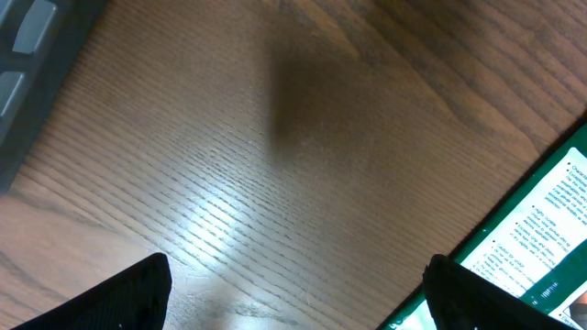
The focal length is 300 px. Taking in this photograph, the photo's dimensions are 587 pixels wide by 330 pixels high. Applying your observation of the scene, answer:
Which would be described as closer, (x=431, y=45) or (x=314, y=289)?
(x=431, y=45)

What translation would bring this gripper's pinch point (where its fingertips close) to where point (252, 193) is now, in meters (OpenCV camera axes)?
(-0.028, -0.015, 0.102)

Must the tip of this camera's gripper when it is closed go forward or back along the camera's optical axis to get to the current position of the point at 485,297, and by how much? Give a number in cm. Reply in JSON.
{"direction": "back", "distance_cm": 2.9}

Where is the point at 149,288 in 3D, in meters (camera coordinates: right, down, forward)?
(-0.041, 0.034, 0.083)

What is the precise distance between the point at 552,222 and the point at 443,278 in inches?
6.60

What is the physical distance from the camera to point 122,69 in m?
0.18

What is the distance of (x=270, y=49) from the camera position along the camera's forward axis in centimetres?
18.2

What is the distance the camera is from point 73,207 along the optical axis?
0.20 meters

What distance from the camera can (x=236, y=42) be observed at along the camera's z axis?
0.18 metres

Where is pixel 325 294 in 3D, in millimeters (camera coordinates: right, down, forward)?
(21, 91, 210)

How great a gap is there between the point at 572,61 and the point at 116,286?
0.870 feet

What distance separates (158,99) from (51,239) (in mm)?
123

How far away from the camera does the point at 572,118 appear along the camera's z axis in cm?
19.3

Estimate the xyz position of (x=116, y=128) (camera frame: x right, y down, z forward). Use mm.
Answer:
(-115, -24, 189)

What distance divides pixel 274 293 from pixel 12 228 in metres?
0.18

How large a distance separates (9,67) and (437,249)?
261mm

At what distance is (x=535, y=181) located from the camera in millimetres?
193

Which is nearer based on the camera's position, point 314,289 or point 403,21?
point 403,21

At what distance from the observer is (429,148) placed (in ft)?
0.64

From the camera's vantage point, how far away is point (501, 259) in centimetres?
19.9

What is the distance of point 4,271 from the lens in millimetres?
204

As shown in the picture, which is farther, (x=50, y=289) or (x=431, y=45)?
(x=50, y=289)

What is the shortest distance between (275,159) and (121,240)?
4.71 inches

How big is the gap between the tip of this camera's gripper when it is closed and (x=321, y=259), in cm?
11.7

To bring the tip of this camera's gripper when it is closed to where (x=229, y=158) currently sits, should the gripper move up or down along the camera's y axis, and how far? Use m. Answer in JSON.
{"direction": "up", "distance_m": 0.039}
